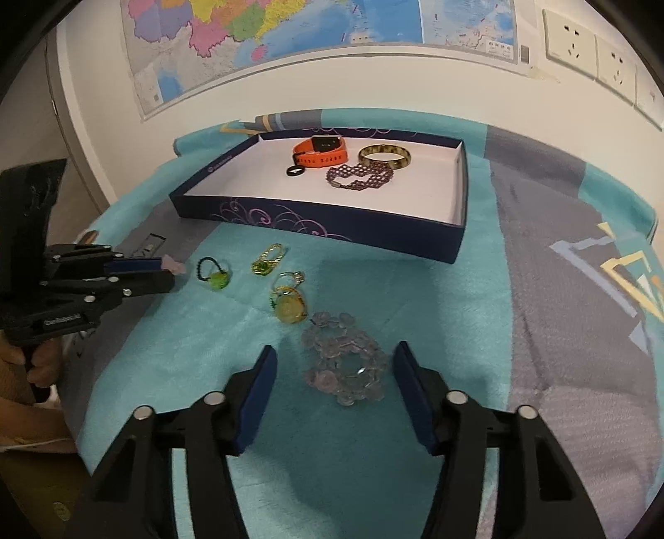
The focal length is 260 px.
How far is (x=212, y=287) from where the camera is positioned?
17.2 centimetres

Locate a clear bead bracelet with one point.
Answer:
(344, 365)

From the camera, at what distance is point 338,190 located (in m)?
0.23

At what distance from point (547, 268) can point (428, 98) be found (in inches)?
11.27

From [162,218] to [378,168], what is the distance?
0.27 meters

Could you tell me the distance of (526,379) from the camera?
0.322 feet

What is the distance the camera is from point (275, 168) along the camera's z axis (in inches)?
11.25

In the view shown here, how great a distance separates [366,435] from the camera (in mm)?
100

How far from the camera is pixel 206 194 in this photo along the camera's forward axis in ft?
0.87

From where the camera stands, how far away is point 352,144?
288mm

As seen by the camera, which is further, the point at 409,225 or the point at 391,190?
the point at 391,190

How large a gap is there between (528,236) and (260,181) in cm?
27.9

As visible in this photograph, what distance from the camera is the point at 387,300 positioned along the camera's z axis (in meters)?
0.15

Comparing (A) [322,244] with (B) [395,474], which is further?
(A) [322,244]

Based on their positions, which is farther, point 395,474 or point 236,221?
point 236,221

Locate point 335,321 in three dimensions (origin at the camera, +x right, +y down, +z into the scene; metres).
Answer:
(0.001, 0.019, 0.139)

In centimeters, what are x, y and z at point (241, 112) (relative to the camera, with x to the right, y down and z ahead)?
(-18.4, -34.9, 39.6)

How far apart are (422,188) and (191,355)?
235mm
